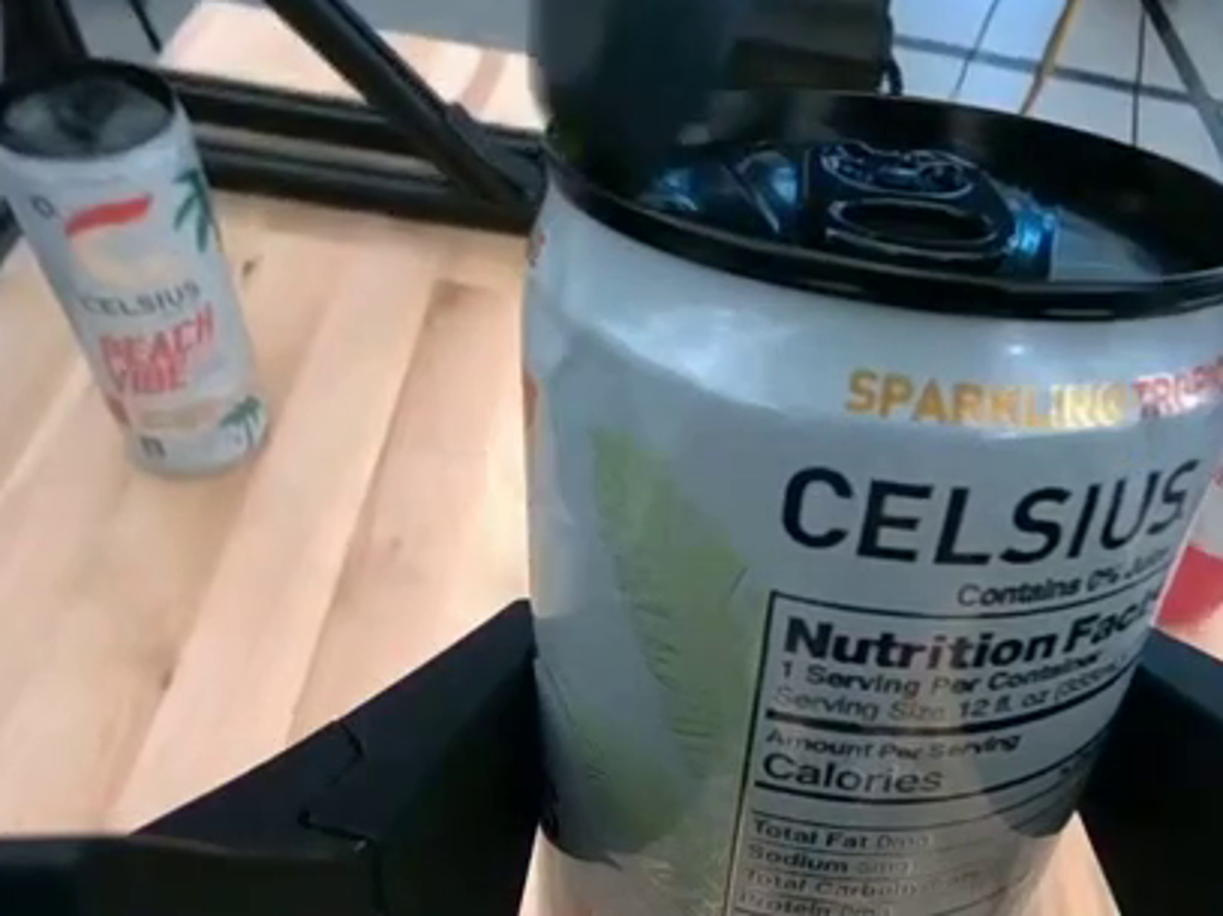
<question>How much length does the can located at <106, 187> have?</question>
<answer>~15.3 cm</answer>
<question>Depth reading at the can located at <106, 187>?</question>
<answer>~29.5 cm</answer>
